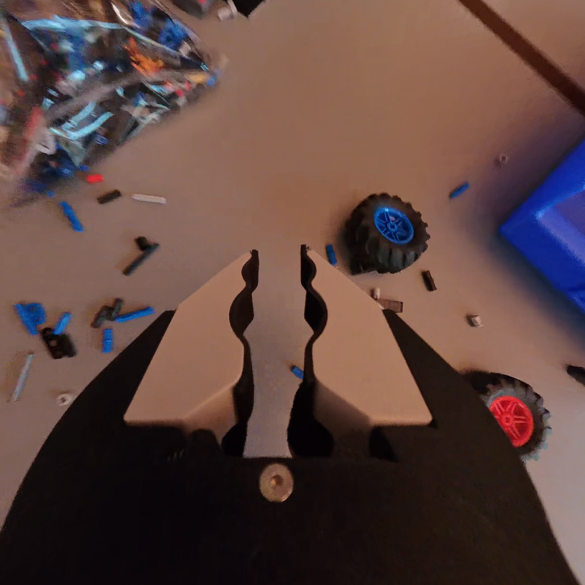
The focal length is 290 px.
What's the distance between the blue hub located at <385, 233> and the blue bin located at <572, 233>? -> around 11.2 centimeters
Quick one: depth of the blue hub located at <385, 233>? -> around 19.9 centimeters
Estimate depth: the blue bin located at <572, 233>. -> around 18.9 centimeters
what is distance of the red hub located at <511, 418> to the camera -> around 20.1 centimeters
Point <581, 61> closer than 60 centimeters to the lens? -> yes
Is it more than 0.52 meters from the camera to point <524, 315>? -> no
